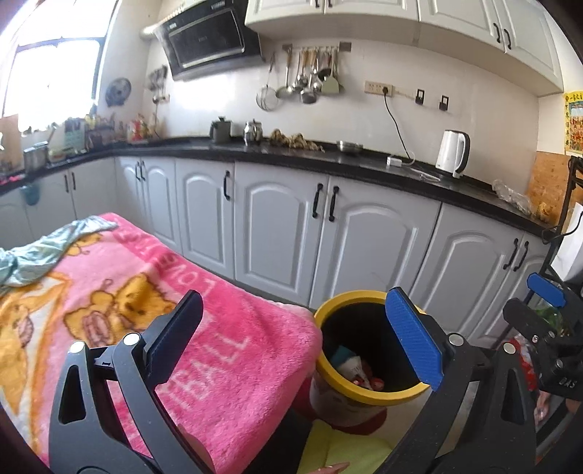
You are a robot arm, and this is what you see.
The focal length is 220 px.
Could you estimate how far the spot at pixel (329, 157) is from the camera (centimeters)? 83.6 centimeters.
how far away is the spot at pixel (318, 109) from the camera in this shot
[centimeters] 117.0 centimeters.
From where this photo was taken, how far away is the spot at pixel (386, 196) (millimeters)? 681 millimeters.
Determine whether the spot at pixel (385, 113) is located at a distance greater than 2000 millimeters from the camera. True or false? False.
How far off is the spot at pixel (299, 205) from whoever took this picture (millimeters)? 821 millimeters.
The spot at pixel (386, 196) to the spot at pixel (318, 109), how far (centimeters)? 79.1 centimeters.
